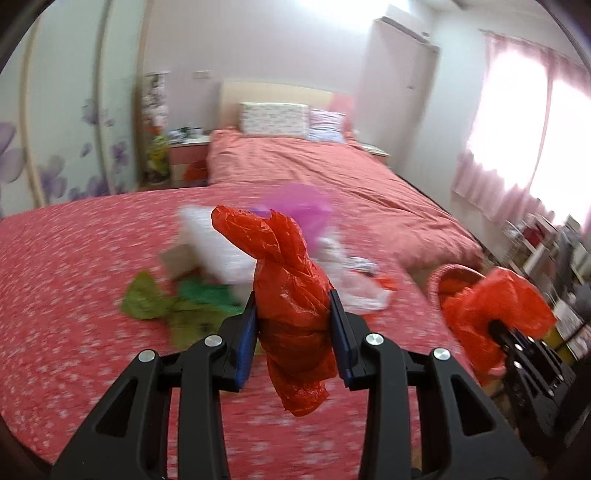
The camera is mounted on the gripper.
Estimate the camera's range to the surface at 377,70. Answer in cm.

About 204.0 cm.

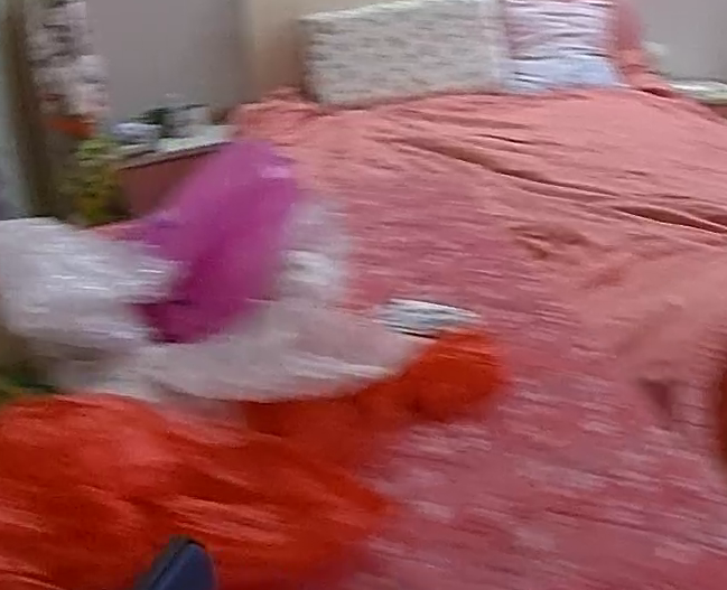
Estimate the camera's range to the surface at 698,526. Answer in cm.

About 23.5 cm.

